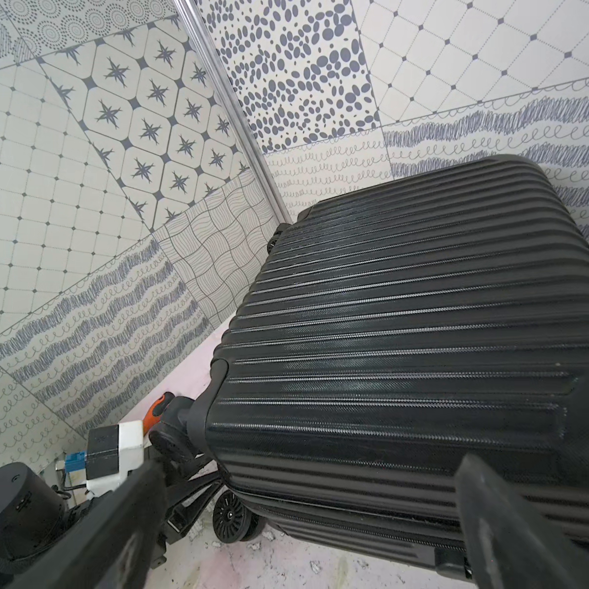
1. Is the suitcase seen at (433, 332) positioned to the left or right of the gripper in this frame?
Right
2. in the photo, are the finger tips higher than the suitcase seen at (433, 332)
No
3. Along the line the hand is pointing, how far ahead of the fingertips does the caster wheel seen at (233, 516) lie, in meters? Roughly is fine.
0.16 m
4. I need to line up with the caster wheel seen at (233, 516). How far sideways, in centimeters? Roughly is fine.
Left 8 cm
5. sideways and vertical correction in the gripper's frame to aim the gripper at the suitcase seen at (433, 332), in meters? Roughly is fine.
Right 0.09 m / down 0.05 m
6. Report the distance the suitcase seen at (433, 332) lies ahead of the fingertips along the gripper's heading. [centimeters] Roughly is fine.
15 cm
